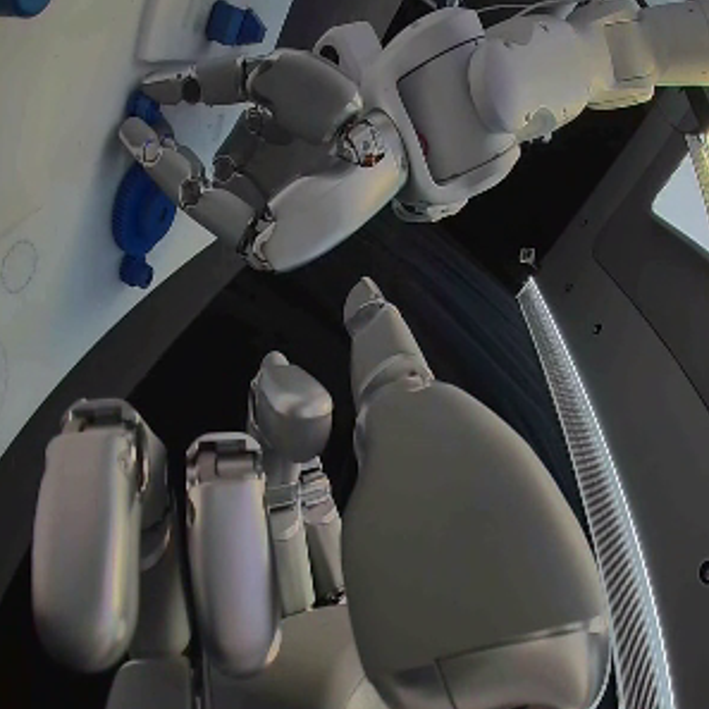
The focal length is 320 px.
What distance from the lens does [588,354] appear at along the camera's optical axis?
76.76 inches

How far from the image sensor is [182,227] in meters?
0.278

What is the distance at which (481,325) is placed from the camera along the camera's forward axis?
1.833 metres

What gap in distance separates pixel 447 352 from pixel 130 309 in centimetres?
128.9

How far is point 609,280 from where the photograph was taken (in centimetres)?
196.1

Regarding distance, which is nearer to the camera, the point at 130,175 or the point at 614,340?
the point at 130,175

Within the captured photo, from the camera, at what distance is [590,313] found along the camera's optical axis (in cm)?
204.5

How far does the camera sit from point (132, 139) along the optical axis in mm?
142

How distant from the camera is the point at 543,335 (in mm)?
2446

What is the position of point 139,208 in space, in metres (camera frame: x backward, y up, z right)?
(-0.187, 0.084, -0.146)

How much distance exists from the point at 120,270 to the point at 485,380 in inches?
59.49

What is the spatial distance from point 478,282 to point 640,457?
1.486 metres

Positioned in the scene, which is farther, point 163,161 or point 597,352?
point 597,352

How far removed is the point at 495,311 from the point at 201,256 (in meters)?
2.216

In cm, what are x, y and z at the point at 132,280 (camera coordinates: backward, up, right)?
(-21.0, 5.0, -16.7)

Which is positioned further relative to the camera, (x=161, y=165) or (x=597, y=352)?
(x=597, y=352)

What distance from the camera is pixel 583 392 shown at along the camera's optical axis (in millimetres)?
1873

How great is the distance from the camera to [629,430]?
1445mm

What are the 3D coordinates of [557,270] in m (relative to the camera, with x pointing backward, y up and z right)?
(-2.560, 0.664, 1.827)

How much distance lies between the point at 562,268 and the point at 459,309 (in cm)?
153.3

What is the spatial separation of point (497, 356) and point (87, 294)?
73.22 inches
